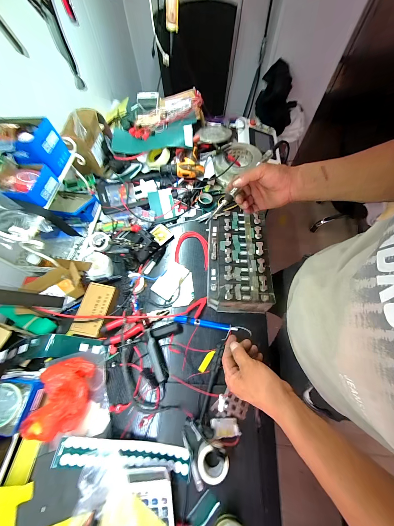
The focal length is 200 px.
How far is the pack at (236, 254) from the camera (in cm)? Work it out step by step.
Opposite edges: (236, 208), (236, 312)
Physical size across the line of sight: about 33.3 cm
Size in pixels = 312 - 208 = 104 px
Depth = focal length * physical size / size in pixels = 200 * 33.3 / 104 = 64.0 cm
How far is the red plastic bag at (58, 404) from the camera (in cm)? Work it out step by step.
Opposite edges: (78, 356), (45, 442)
Physical size across the line of sight: about 22.0 cm
Size in pixels = sqrt((78 - 45)^2 + (442 - 356)^2) = 92 px
Depth = focal length * physical size / size in pixels = 200 * 22.0 / 92 = 47.8 cm
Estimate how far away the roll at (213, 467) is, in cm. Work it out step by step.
Opposite edges: (211, 444), (211, 486)
Physical size across the line of sight: about 9.1 cm
Size in pixels = 486 - 444 = 42 px
Depth = focal length * physical size / size in pixels = 200 * 9.1 / 42 = 43.3 cm
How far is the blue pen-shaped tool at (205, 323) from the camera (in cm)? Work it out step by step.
Opposite edges: (173, 318), (237, 329)
Physical size across the line of sight: about 19.5 cm
Size in pixels = sqrt((237 - 173)^2 + (329 - 318)^2) = 65 px
Depth = focal length * physical size / size in pixels = 200 * 19.5 / 65 = 60.0 cm
